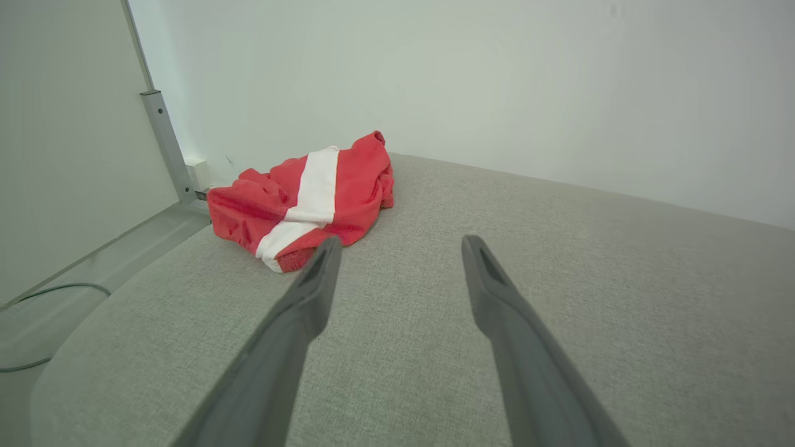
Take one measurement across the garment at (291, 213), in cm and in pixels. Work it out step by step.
Real span ~ 18.7 cm
Edges: (217, 236), (393, 183)
Span in the image = sqrt((393 - 217)**2 + (236 - 183)**2) = 184 px
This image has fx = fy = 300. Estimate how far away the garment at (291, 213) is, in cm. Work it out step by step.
Distance = focal length * real span / span in the image = 300 * 18.7 / 184 = 30.5 cm
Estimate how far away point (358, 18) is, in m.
0.581
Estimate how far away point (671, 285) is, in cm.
25.5
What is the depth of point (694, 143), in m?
0.503
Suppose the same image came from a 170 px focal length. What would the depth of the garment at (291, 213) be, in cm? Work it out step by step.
Distance = focal length * real span / span in the image = 170 * 18.7 / 184 = 17.3 cm
